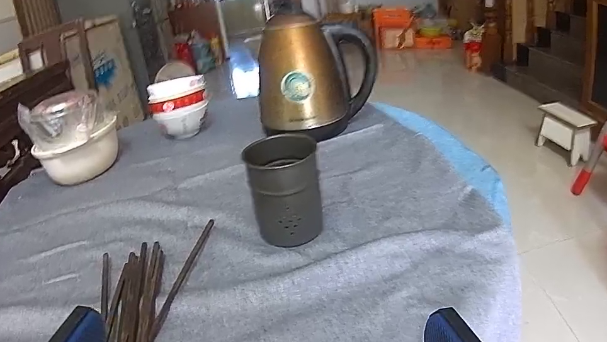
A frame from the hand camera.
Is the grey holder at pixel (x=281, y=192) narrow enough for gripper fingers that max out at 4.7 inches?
yep

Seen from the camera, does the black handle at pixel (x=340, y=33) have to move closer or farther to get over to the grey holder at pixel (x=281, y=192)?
closer

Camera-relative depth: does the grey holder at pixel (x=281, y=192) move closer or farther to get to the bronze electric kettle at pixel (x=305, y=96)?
farther

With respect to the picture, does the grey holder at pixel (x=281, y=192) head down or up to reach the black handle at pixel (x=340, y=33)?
up

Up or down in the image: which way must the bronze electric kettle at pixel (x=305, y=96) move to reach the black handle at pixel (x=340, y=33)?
up

